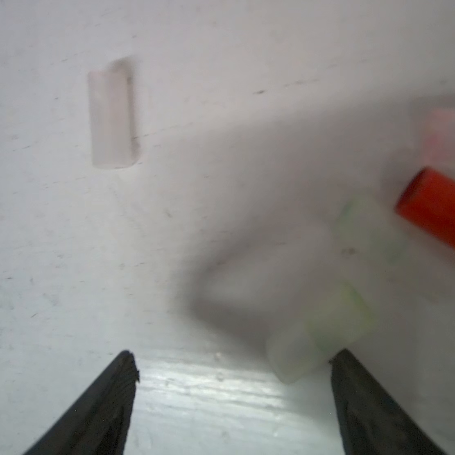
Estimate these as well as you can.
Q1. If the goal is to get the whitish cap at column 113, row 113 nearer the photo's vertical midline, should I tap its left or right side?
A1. left

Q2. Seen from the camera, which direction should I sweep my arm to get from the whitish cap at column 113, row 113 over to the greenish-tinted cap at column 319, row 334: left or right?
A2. right

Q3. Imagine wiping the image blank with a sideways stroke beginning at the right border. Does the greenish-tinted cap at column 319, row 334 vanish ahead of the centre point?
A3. yes

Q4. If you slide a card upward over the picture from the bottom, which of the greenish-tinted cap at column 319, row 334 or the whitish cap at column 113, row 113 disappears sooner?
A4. the greenish-tinted cap

